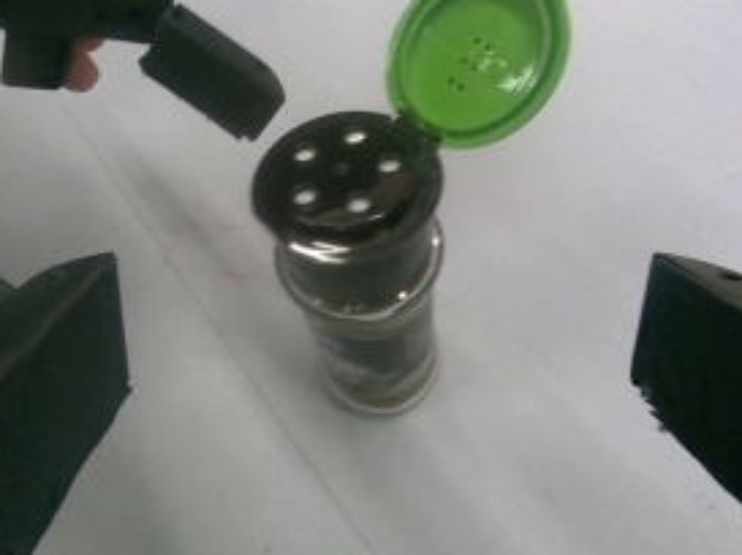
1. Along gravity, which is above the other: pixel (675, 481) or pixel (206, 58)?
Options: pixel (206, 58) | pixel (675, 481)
pixel (206, 58)
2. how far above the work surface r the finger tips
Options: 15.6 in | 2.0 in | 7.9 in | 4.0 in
4.0 in
